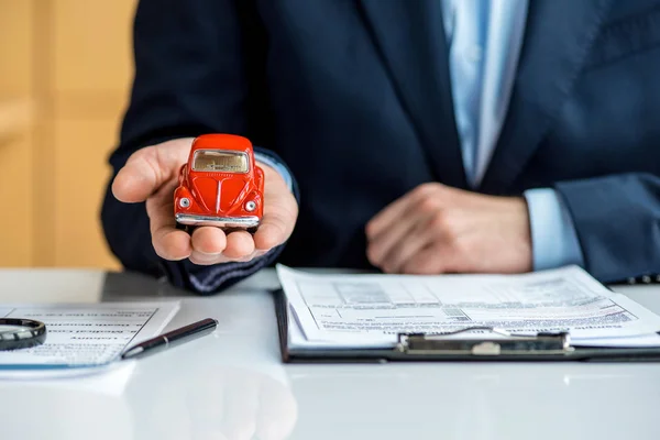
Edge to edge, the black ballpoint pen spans 0.9 cm.
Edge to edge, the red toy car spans 5.4 cm.
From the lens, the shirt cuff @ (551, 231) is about 99.3 cm away.
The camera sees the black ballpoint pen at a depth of 77.2 cm.
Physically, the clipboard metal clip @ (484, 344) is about 10.0 cm in length.
